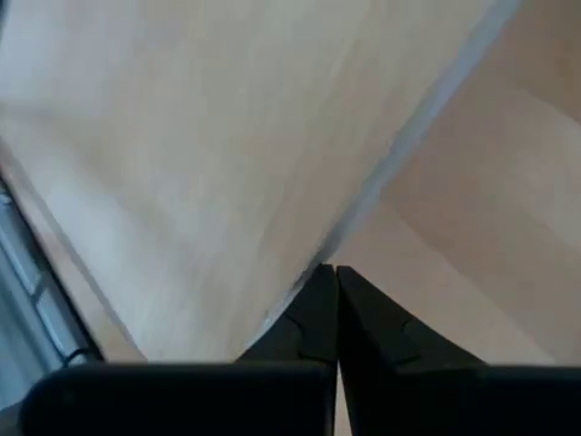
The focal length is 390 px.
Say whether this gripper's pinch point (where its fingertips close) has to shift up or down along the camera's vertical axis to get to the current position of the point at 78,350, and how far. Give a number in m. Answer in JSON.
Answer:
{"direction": "down", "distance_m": 0.129}

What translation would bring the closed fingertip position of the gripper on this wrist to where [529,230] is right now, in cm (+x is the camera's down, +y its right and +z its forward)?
(-1.2, 10.7, 8.6)

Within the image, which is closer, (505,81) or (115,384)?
(115,384)

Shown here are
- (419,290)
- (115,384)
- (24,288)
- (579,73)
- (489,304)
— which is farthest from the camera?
(24,288)

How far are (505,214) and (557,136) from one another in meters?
0.045

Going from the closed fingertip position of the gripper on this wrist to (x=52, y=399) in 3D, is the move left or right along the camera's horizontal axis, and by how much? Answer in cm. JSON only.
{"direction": "left", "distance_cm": 3.5}

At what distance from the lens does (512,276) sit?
0.200m

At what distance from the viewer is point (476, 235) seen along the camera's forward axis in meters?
0.209

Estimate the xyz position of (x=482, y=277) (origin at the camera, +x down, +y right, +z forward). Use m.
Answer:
(0.032, 0.103, 0.208)

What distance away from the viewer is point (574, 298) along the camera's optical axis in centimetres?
18.5

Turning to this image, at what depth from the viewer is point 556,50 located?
0.607 ft

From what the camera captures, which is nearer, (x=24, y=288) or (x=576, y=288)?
(x=576, y=288)

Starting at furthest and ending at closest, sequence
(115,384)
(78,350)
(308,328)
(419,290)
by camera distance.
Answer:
(78,350) → (419,290) → (308,328) → (115,384)

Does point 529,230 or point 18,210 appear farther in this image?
point 18,210

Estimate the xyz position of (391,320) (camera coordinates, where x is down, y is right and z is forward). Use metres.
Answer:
(0.019, 0.019, 0.073)

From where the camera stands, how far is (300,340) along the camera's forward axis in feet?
0.213

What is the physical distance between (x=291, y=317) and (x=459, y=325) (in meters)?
0.175

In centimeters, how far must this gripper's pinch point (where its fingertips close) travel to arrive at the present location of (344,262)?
14.7

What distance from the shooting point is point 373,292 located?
0.087 metres

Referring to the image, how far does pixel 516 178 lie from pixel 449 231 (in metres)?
0.043

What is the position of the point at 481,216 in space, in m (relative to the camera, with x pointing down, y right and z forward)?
(-0.001, 0.102, 0.207)

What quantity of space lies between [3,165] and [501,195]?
0.601 m

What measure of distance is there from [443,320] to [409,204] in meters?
0.069

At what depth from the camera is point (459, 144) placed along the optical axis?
0.212 meters

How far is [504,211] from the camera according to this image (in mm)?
201

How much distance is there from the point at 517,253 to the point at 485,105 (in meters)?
0.079

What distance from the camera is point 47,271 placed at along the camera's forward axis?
47.5 cm
